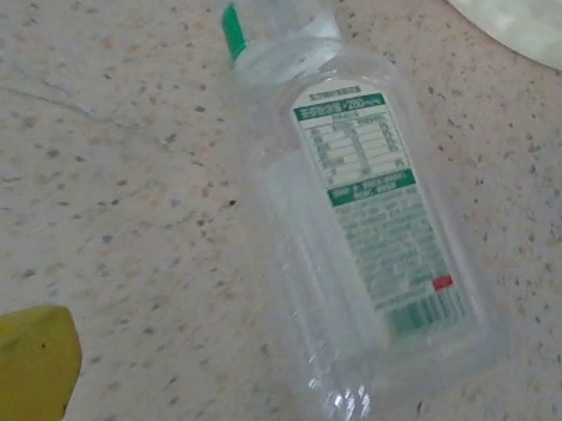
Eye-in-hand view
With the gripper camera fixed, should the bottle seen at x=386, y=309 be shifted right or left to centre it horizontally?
left
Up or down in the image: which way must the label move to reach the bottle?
down
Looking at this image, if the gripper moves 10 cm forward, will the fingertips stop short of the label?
No.
